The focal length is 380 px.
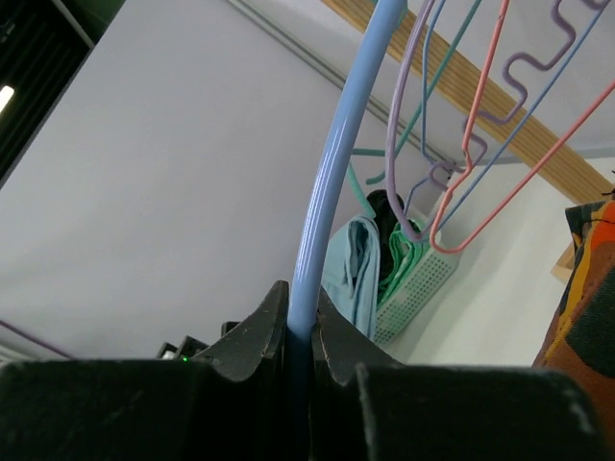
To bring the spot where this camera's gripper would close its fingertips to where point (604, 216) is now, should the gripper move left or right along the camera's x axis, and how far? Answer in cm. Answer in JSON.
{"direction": "right", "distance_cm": 11.5}

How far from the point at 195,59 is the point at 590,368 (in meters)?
1.005

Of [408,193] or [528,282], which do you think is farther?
[408,193]

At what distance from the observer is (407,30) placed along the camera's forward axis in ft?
1.365

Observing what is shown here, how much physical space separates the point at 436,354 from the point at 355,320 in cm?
17.3

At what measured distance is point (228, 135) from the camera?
96.3 centimetres

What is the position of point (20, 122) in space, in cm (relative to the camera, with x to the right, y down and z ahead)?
(-214.9, -83.5, 278.7)

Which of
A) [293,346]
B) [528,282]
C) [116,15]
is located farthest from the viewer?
[116,15]

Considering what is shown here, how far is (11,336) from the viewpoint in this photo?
0.905 m

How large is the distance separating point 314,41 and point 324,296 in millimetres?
934

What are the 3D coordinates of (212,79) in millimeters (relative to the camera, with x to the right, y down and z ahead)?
(-237, -387, 937)

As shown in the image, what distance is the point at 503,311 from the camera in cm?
66.4

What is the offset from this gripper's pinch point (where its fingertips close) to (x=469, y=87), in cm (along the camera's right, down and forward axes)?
(19.8, -19.5, 29.9)

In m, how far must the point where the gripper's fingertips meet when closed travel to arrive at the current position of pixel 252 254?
0.881

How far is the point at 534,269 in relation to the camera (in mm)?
655

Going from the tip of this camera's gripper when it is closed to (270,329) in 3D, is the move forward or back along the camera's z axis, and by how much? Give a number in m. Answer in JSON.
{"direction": "back", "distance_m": 0.054}

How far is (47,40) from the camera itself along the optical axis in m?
2.753

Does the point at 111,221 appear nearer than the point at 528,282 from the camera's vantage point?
No

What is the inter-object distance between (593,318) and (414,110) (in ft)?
3.023

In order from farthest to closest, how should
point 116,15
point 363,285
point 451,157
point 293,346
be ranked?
point 451,157 → point 116,15 → point 363,285 → point 293,346

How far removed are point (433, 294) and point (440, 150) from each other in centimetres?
45.6

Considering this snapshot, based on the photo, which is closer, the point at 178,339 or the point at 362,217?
the point at 362,217

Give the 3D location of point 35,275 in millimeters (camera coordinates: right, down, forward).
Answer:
(-661, 100, 904)

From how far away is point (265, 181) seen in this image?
100.0 cm

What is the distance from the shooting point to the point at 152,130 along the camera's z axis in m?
0.922

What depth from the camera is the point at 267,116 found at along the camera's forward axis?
3.213 feet

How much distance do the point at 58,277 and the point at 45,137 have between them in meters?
0.335
